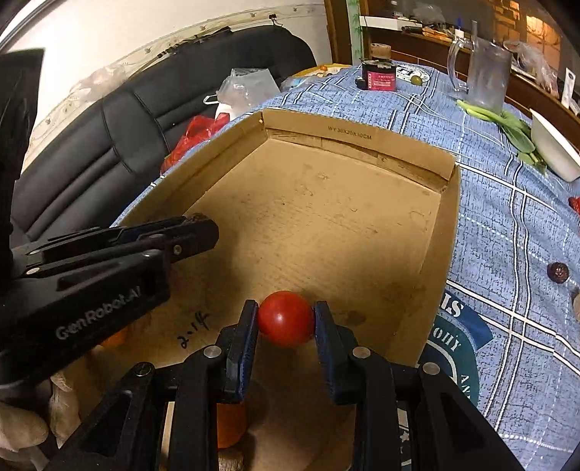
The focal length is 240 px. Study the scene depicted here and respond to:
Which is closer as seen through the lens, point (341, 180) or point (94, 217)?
point (341, 180)

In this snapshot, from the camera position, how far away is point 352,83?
1.071ft

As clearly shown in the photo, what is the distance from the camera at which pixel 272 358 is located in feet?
0.382

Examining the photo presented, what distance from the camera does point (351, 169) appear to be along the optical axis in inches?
7.86

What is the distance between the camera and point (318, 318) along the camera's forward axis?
101 millimetres

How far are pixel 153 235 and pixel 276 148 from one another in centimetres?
17.0

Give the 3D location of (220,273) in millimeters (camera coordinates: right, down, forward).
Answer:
(-47, 26, 152)

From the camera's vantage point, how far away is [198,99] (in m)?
0.800

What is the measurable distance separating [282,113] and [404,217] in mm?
154

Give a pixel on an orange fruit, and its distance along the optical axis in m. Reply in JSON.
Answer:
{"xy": [230, 422], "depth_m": 0.078}

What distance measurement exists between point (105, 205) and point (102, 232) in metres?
0.882

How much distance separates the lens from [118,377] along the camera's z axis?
10.9 centimetres

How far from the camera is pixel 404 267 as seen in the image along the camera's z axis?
0.139 m

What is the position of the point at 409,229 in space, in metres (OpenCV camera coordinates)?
(0.087, -0.005, 0.155)

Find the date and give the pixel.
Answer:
(197, 217)

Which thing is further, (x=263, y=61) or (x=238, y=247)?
(x=263, y=61)

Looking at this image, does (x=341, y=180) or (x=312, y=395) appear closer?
(x=312, y=395)

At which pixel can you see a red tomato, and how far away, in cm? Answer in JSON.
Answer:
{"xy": [286, 318], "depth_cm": 10.0}

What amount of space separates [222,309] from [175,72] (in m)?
1.023

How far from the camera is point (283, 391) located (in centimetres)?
10.4
